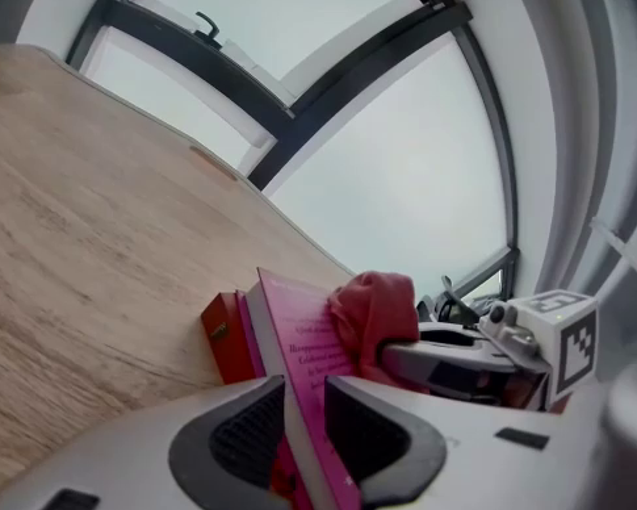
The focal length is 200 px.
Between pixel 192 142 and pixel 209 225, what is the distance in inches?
10.74

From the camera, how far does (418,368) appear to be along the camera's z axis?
0.12 metres

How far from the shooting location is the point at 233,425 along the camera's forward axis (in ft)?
0.18

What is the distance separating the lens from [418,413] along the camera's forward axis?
0.177 ft

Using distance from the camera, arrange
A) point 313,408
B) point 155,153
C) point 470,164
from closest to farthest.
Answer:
point 313,408, point 155,153, point 470,164

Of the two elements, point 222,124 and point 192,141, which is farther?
point 222,124

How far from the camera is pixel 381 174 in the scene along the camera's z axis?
2.910 ft

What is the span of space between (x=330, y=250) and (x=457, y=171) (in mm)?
817

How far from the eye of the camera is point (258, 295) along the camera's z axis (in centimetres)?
12.9

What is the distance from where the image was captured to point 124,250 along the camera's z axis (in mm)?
120

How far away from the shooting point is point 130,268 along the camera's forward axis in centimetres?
11.6

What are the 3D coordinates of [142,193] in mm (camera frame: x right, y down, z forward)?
(-192, -74, 171)

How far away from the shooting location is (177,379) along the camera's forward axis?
0.310 feet

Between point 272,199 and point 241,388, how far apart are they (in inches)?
34.01

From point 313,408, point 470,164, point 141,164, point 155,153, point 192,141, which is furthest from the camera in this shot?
point 470,164

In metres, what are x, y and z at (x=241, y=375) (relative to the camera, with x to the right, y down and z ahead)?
(-0.051, 0.079, 0.110)

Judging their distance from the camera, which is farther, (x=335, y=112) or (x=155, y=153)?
(x=335, y=112)

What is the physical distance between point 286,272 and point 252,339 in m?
0.19

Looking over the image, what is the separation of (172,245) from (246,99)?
2.211 ft

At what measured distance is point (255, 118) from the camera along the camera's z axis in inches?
24.32

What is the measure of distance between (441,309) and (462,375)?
739 millimetres

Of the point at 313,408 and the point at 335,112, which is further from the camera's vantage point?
the point at 335,112

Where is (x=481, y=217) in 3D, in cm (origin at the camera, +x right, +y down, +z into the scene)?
(108.4, -27.4, 113.8)
